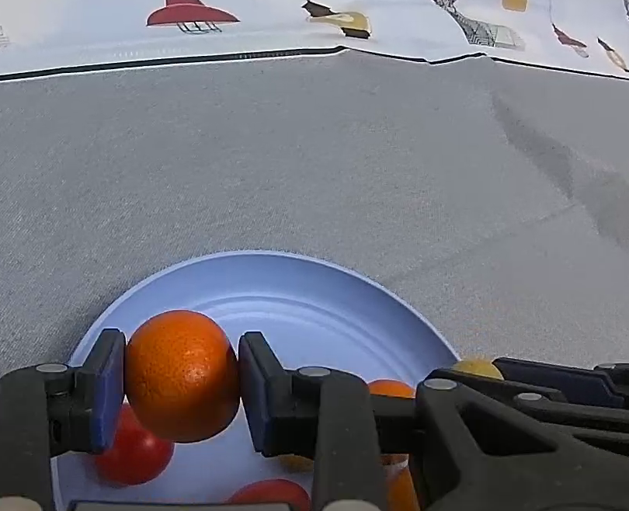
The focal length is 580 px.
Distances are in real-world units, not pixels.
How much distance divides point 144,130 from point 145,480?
8.32 inches

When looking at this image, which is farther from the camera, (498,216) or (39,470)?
(498,216)

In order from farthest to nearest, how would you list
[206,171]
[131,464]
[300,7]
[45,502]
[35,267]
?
1. [300,7]
2. [206,171]
3. [35,267]
4. [131,464]
5. [45,502]

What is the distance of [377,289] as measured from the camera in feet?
0.944

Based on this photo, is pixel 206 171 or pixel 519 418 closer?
pixel 519 418

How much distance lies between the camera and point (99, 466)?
19.5cm

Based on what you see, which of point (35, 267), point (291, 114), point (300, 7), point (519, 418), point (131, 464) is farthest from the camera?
point (300, 7)

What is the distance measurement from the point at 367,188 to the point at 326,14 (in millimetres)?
219

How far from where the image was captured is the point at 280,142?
369 millimetres

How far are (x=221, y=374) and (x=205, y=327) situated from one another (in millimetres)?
13

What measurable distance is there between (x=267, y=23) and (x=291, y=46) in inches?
1.47

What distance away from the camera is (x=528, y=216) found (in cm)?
42.9

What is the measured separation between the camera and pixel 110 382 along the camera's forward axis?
0.369 ft

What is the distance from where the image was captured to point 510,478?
72mm

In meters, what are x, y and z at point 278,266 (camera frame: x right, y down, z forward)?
(-0.017, 0.005, 0.277)

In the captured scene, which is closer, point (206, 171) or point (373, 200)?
point (206, 171)

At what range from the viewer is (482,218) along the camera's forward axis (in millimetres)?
403

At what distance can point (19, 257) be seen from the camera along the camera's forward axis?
24.8cm

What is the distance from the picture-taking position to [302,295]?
11.14 inches

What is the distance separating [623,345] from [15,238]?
15.89 inches

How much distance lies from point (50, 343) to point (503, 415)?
20.2 cm

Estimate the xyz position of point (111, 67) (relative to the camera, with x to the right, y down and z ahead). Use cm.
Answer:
(-13.3, -12.6, 35.5)

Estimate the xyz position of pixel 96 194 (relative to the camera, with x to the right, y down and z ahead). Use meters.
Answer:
(-0.114, -0.032, 0.289)
